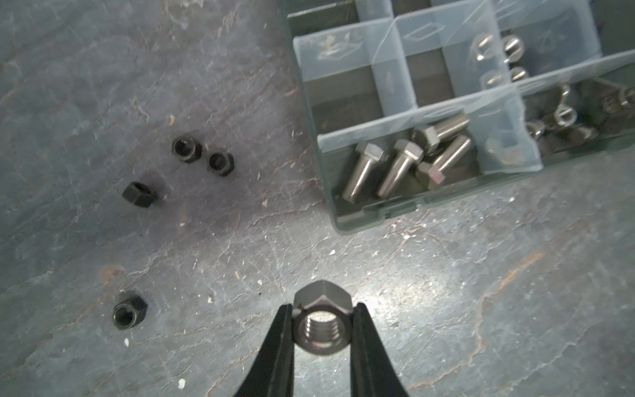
If you traced a finger across the picture starting from its right side, would it hit the black nut at (129, 313) after the outer silver nut at (322, 303)? Return JSON. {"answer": "yes"}
If the rule is 'grab the black nut at (129, 313) unless it is farther from the camera than the outer silver nut at (322, 303)', should the black nut at (129, 313) be grabbed? Return JSON. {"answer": "no"}
If the black nut at (129, 313) slid into the outer silver nut at (322, 303), which way would the outer silver nut at (322, 303) get knocked from the camera's view, right or left? Return JSON. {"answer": "right"}
If a second camera were placed far out along the first camera's view direction, facing back at it, which object would it see as closer, the black nut at (129, 313) or the outer silver nut at (322, 303)? Return JSON. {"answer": "the black nut"}
